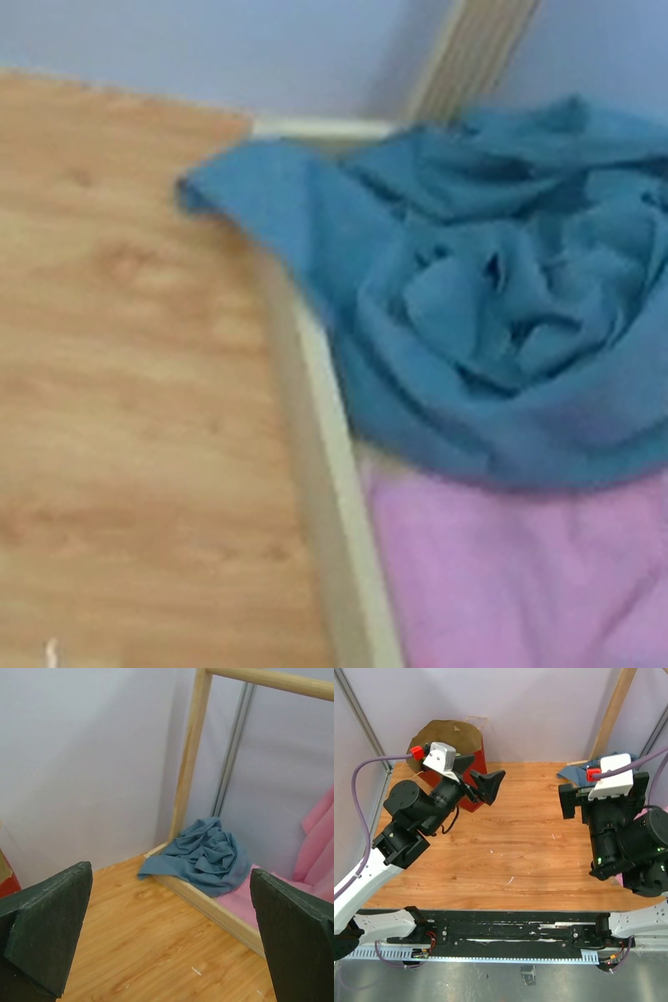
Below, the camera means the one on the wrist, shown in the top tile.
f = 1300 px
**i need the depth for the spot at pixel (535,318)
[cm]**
73.6 centimetres

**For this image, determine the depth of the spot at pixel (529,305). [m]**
0.739 metres

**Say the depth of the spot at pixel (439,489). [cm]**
75.1 centimetres

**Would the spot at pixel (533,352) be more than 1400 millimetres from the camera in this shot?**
no

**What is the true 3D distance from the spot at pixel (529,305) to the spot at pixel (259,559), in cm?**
20.5 centimetres

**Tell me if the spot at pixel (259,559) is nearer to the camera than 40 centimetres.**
no

